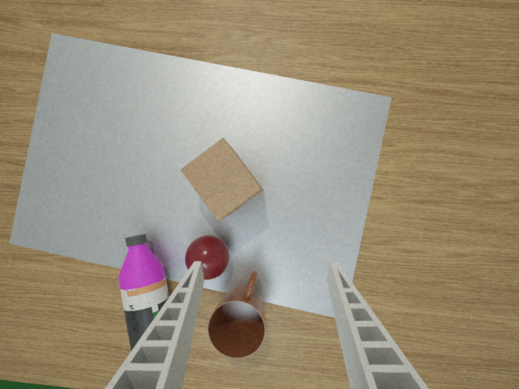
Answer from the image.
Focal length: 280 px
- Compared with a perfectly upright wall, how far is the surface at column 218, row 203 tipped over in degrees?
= 90
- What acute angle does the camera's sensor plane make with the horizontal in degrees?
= 3
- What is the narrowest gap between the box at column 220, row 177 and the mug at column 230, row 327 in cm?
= 9
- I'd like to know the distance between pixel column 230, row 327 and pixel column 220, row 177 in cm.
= 25
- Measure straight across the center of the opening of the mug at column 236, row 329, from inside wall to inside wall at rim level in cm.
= 8
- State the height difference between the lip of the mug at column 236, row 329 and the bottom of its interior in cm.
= 7
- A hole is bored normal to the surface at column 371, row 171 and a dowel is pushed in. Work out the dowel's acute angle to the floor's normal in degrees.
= 0
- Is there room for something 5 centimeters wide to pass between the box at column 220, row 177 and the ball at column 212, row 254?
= No.
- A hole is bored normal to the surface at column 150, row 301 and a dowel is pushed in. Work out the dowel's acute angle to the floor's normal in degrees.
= 36
